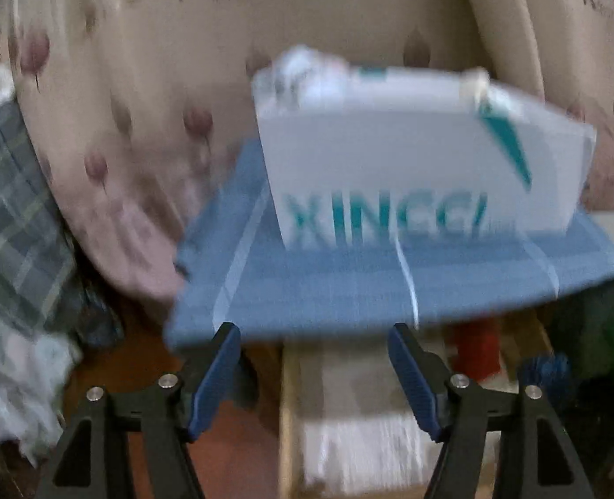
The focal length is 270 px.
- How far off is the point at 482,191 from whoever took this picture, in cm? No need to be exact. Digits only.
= 17
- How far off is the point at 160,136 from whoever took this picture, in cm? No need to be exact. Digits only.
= 42
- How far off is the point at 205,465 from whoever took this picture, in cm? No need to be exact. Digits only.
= 44
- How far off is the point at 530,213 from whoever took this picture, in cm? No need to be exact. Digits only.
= 17
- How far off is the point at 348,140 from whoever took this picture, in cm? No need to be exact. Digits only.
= 16
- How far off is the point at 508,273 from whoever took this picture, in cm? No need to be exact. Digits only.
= 16
